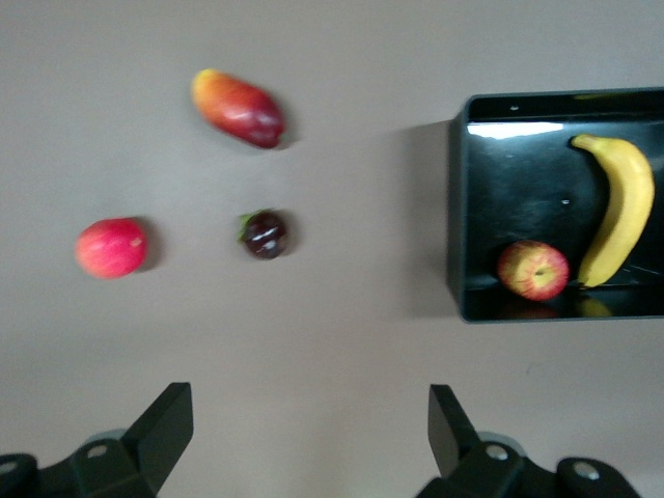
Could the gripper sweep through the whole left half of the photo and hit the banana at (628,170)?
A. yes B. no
B
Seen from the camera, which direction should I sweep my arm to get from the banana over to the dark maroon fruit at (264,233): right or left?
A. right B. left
B
